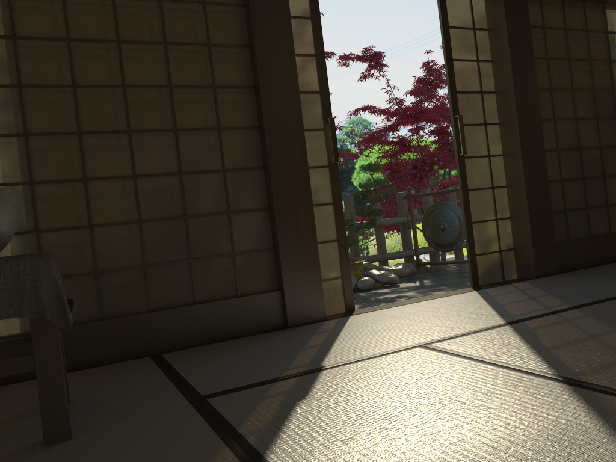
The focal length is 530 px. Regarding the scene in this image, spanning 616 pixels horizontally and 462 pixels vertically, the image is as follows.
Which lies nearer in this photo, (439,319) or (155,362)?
(155,362)

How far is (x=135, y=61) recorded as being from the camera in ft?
9.78

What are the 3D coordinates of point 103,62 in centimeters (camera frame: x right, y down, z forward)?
(-112, -92, 291)

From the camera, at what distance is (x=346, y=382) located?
6.32 feet

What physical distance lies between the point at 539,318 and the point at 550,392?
1.11 metres

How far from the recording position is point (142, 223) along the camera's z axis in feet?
9.70

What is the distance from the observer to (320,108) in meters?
3.58

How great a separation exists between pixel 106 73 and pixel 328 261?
175 centimetres

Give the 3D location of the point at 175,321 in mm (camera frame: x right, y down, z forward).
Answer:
(-732, 502, 2958)

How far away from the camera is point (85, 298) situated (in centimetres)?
282

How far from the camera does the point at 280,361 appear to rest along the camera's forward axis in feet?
7.77

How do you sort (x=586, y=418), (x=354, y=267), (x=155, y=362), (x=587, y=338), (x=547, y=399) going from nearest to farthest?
1. (x=586, y=418)
2. (x=547, y=399)
3. (x=587, y=338)
4. (x=155, y=362)
5. (x=354, y=267)

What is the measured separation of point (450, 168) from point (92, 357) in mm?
6477

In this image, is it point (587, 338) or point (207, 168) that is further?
point (207, 168)

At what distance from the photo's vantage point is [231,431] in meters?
1.57

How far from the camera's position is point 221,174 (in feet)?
10.4

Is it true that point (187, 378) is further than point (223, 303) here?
No

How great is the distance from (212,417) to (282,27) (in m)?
2.41

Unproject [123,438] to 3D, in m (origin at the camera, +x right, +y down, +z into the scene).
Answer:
(-0.56, 0.63, 1.62)

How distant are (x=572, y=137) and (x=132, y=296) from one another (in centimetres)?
367

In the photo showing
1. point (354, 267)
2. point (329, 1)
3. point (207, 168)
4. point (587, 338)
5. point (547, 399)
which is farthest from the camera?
point (329, 1)

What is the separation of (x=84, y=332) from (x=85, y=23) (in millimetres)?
1653

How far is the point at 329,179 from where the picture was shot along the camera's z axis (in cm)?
358
